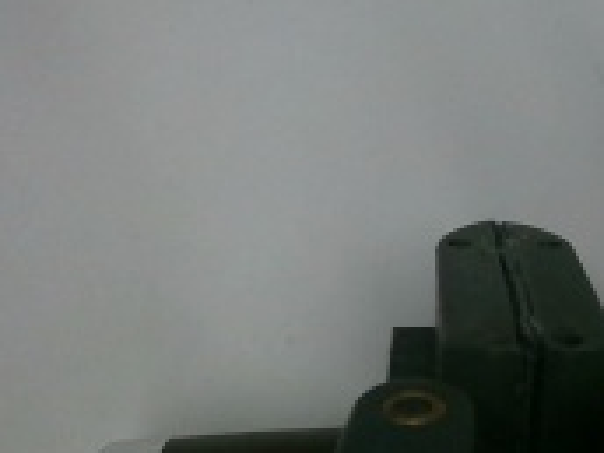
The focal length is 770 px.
Question: Depth-wise, point [553, 124] or point [532, 331]: which comes first?
Answer: Point [532, 331]

Question: Is the gap between the camera and point [107, 303] smaller than 9.2 cm? Yes or no?
Answer: No

Question: how far is point [107, 303] from point [532, 331] in real life
Answer: Roughly 7.6 cm

Question: Could you work out the distance between point [222, 163] and point [553, 124]?
Answer: Roughly 5.5 cm

Question: Give me the range from the camera to point [117, 131].
Answer: Roughly 13.7 cm

Question: Distance between point [1, 138] and point [103, 121] please
Answer: Roughly 1.8 cm

Question: Estimate depth: point [103, 121].
Answer: Roughly 13.8 cm

Question: Along the viewing direction, how far away is point [222, 163]?
Answer: Roughly 13.2 cm

